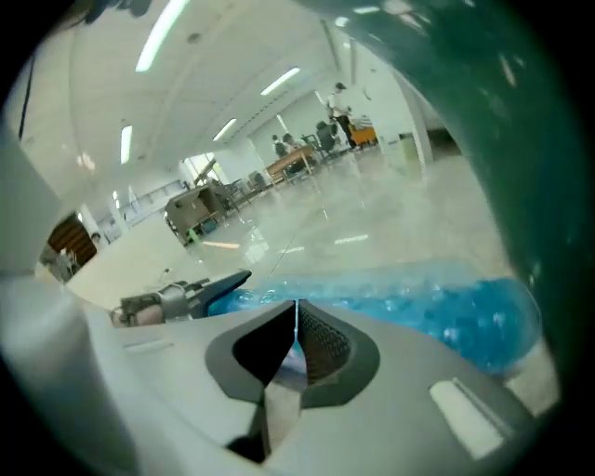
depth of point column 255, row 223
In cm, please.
84.5 cm

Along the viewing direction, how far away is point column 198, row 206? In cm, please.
207.2 cm

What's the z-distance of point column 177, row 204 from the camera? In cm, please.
164.9 cm

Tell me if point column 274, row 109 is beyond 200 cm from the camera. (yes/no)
yes

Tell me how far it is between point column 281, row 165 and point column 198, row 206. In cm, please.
156.5 cm

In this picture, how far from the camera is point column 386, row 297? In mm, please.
152 mm

